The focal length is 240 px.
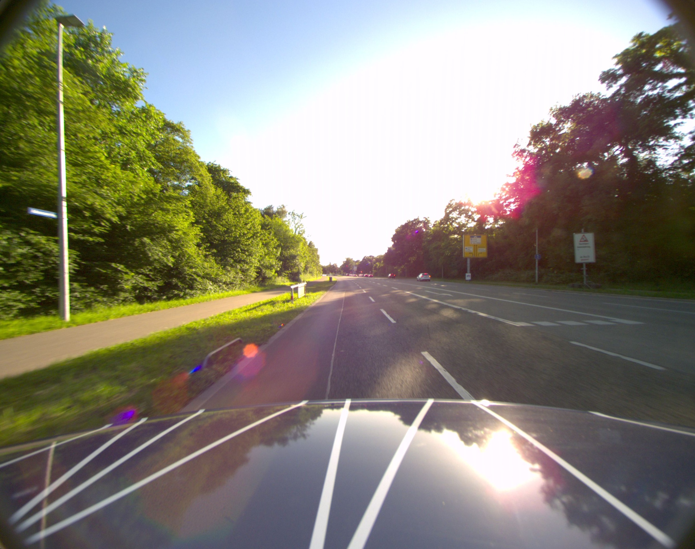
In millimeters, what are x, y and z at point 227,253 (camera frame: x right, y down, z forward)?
(-8862, -1694, 17762)

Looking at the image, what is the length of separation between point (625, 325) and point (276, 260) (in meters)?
29.6

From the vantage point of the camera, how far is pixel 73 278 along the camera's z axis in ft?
29.4

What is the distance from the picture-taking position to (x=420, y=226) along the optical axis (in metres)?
72.4

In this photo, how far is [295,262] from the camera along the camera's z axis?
3677 cm

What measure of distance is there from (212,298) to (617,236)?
101ft

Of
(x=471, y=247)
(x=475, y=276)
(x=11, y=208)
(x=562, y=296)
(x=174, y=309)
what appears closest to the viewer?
(x=11, y=208)

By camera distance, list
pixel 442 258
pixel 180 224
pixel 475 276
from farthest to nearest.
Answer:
pixel 442 258 > pixel 475 276 > pixel 180 224

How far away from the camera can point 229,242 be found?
2032cm

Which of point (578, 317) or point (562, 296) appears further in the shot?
point (562, 296)

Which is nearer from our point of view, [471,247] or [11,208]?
[11,208]

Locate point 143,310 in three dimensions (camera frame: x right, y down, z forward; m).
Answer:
(-7.94, 1.30, 9.43)

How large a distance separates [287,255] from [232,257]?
782 inches

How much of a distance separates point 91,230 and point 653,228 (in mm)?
37218

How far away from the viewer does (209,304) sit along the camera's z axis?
12.9m

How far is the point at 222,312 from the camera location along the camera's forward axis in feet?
34.2

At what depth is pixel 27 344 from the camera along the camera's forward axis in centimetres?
568

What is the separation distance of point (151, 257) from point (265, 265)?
1704 centimetres

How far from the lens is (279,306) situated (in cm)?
1244

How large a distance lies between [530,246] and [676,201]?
14.0m

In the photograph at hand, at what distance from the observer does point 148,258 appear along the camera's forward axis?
1018 cm

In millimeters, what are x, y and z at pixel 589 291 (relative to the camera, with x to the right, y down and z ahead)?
(15140, 924, 15362)
